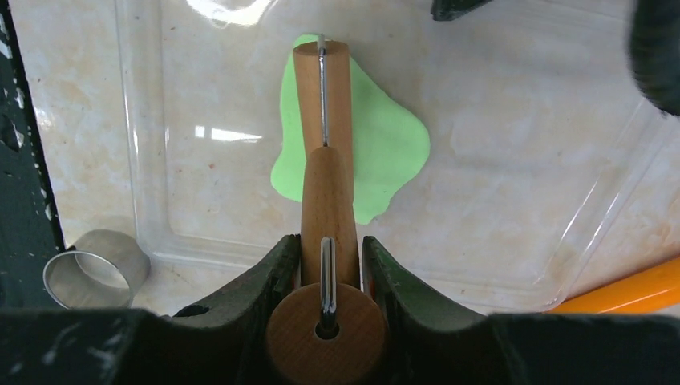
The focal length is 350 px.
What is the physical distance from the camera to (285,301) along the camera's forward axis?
7.9 centimetres

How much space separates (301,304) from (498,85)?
234 millimetres

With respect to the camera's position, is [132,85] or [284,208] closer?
[132,85]

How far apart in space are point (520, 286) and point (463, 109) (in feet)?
0.63

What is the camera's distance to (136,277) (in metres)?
0.29

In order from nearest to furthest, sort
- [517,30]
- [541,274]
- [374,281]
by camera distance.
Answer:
[374,281] < [517,30] < [541,274]

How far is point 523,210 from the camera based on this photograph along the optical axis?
0.975 ft

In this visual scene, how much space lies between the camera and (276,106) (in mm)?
251

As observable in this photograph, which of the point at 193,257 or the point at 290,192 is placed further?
the point at 193,257

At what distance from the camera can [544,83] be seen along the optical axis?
0.25m

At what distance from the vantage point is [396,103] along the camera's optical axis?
252mm

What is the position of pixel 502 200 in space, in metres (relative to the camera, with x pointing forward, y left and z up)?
(0.292, -0.137, -0.005)

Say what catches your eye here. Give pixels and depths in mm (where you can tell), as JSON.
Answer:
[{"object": "clear tray", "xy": [200, 184]}, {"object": "rolling pin", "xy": [329, 201], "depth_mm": 147}, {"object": "dough", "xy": [386, 144], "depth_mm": 261}]

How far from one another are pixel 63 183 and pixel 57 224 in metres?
0.04

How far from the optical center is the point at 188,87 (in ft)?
0.80

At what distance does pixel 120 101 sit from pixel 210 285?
176 mm

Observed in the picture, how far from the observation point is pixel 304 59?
0.17 meters

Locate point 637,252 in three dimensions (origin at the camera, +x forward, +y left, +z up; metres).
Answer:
(0.323, -0.281, -0.054)
